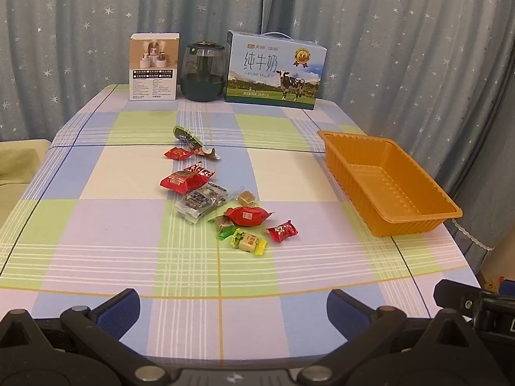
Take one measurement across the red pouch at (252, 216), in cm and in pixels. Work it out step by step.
Physical size ≈ 5.7 cm
Endpoints: (228, 216), (268, 216)
Size in the image = 268 - 228 = 40 px
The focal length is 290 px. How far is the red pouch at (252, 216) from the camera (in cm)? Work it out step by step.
Depth = focal length · physical size / size in the image = 290 · 5.7 / 40 = 41.3 cm
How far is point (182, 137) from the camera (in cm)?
54.9
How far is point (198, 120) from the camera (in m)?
0.66
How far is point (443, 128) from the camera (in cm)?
102.8
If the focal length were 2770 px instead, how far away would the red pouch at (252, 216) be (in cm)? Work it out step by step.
Depth = focal length · physical size / size in the image = 2770 · 5.7 / 40 = 394.7 cm
